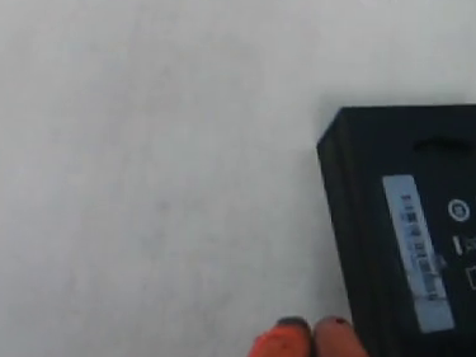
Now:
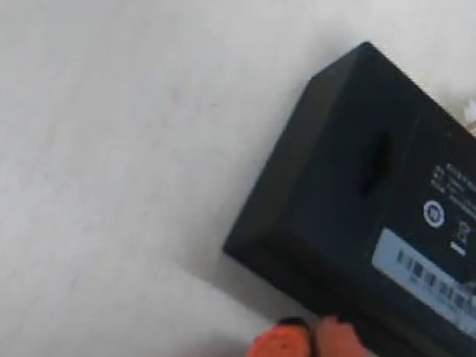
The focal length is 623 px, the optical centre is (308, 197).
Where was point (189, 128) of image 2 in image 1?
[185, 236]
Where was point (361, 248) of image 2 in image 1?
moved
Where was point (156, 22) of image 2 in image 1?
[136, 162]
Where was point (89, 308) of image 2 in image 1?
out of view
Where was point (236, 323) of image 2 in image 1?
out of view
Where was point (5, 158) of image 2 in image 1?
[48, 313]
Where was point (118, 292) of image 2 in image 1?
out of view
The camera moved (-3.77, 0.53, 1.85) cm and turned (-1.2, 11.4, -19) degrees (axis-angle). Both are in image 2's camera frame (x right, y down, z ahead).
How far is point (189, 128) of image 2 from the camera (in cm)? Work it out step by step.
Same point in image 1: (185, 236)
Lens distortion: small
Corrected for the turn = (185, 236) rotated by (1.2, -11.4, 19) degrees = (47, 159)
Parallax in x = 47 - 189 = -142 px
Pixels from centre = 47 - 308 = -261 px
Depth = (focal length × move right - pixels from centre × move ahead) / parallax = (623 × (-3.77) - (-261) × 1.85) / (-142) = (-2348.71 - (-482.85)) / (-142) = -1865.86 / (-142) = 13.1 cm
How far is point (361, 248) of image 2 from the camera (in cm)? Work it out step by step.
Same point in image 1: it moved, so can't triangulate
Depth by eye ≈ 12.1 cm
